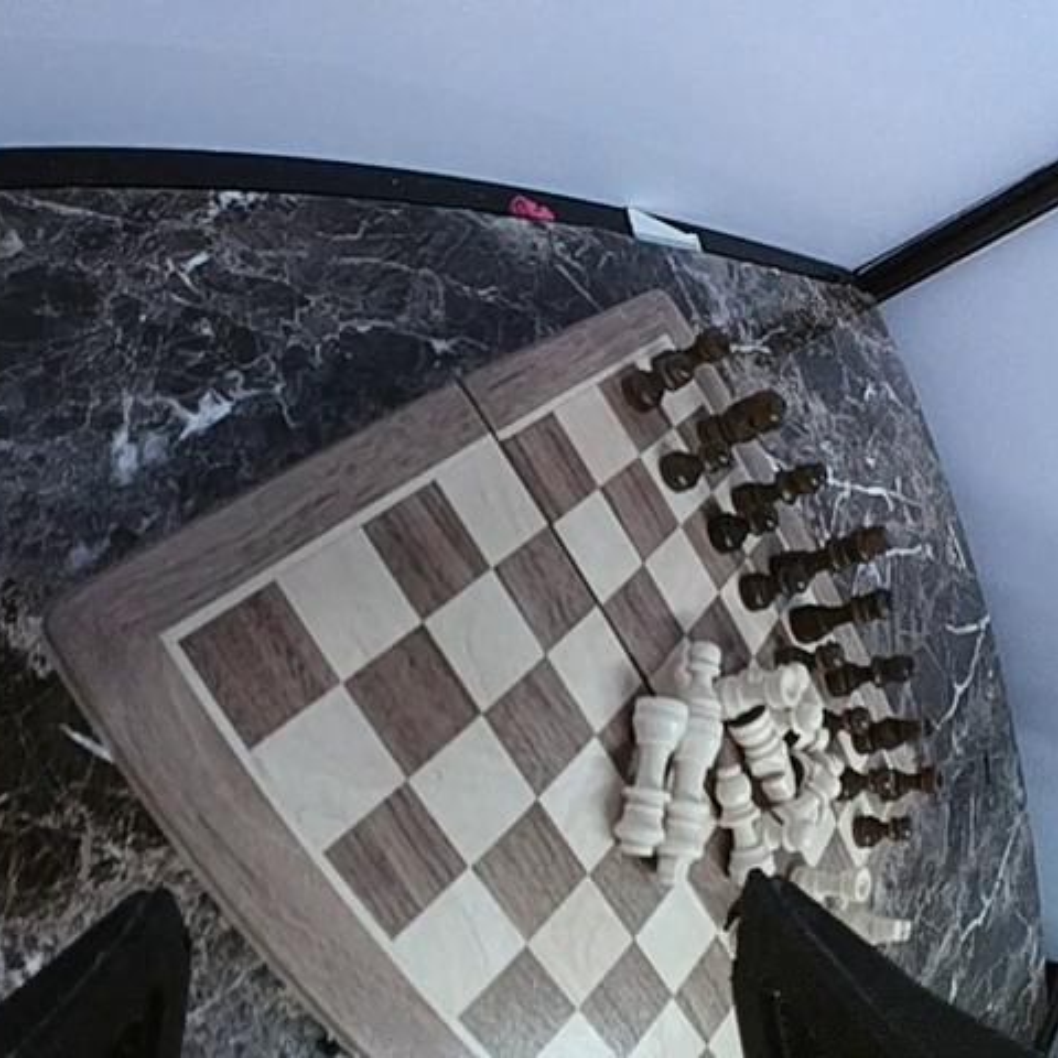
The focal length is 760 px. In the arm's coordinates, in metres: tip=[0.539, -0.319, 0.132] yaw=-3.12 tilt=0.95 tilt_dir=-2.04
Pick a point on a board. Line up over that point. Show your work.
Board: pixel (362, 684)
Spot straight below the gripper: (257, 883)
Offset right in the image ≈ 0.026 m
Offset up in the image ≈ 0.050 m
Image right, in the arm's axes = (cos(yaw), sin(yaw)) = (cos(-3.12), sin(-3.12)) = (-1.000, -0.022)
Image up, in the arm's axes = (-sin(yaw), cos(yaw)) = (0.022, -1.000)
Move = offset right * image right + offset up * image up = 0.026 * (-1.000, -0.022) + 0.050 * (0.022, -1.000) = (-0.025, -0.051) m
New position = tip + move = (0.539, -0.319) + (-0.025, -0.051) = (0.514, -0.370) m
Length of the move = sqrt((-0.025)^2 + (-0.051)^2) = 0.057 m
Lined up to begin with (within 0.02 m)? 0.057 >= 0.02, so no
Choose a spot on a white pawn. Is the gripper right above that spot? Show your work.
White pawn: pixel (662, 717)
Spot straight below the gripper: (257, 883)
Offset right in the image ≈ 0.120 m
Offset up in the image ≈ 0.044 m
Image right, in the arm's axes = (cos(yaw), sin(yaw)) = (cos(-3.12), sin(-3.12)) = (-1.000, -0.022)
Image up, in the arm's axes = (-sin(yaw), cos(yaw)) = (0.022, -1.000)
Move = offset right * image right + offset up * image up = 0.120 * (-1.000, -0.022) + 0.044 * (0.022, -1.000) = (-0.119, -0.047) m
New position = tip + move = (0.539, -0.319) + (-0.119, -0.047) = (0.420, -0.366) m
Length of the move = sqrt((-0.119)^2 + (-0.047)^2) = 0.128 m
Lined up (within 0.02 m)? 0.128 >= 0.02, so no
